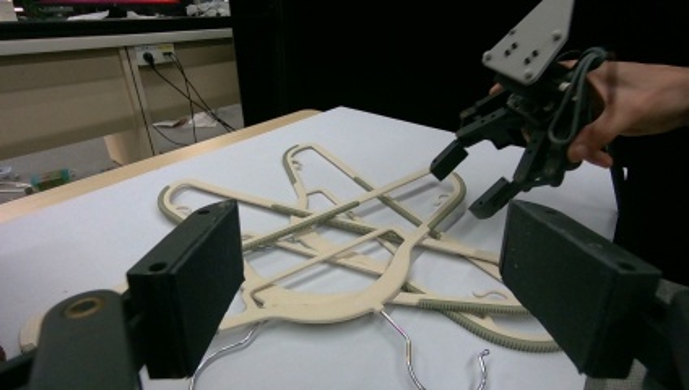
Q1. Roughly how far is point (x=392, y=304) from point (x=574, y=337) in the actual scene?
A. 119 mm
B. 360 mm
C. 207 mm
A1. C

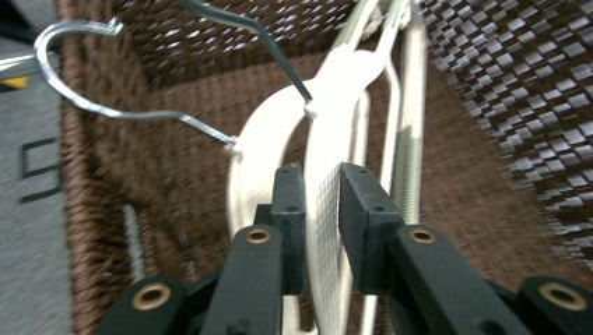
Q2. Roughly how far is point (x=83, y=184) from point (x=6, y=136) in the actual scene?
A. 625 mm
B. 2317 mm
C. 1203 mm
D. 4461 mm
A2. C

